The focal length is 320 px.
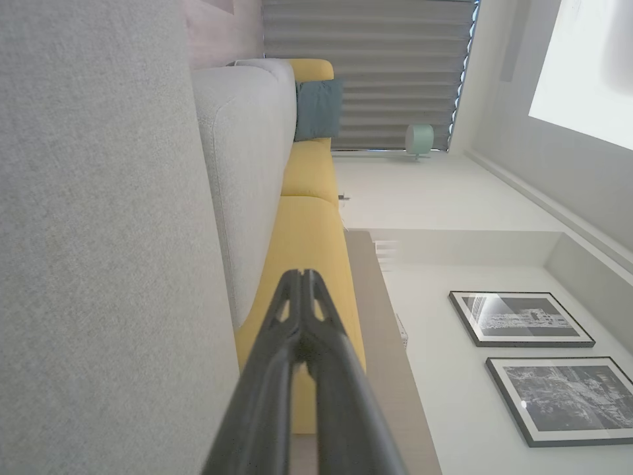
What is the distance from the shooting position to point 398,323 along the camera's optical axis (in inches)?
54.38

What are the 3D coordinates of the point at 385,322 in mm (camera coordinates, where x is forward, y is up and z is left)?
(1397, -367, -296)

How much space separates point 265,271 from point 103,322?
37.10 inches

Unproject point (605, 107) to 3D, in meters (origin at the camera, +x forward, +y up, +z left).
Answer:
(2.328, 0.925, -2.047)

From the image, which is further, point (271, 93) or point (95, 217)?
point (271, 93)

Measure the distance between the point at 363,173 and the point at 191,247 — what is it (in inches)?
116.64

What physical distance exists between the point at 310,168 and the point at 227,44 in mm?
883

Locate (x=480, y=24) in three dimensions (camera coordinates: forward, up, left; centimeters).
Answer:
(327.2, 210.4, -161.5)

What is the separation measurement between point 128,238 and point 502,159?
3802 millimetres

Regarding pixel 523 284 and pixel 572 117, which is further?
pixel 572 117

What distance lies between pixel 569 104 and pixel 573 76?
217mm

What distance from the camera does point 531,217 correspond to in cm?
241.7

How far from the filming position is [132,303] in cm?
21.8

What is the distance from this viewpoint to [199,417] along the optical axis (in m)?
0.34

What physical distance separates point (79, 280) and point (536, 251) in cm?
271.4

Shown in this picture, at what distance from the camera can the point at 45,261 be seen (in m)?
0.15

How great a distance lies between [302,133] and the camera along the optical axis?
2.76 meters

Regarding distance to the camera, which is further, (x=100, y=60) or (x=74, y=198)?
(x=100, y=60)

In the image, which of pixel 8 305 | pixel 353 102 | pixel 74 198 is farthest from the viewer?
pixel 353 102

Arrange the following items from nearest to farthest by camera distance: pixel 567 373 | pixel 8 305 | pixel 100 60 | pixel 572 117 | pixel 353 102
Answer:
pixel 8 305 < pixel 100 60 < pixel 567 373 < pixel 572 117 < pixel 353 102

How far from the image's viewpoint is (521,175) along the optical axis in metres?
3.06

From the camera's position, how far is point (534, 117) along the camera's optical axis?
2.92 metres

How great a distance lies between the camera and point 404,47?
3.40 m
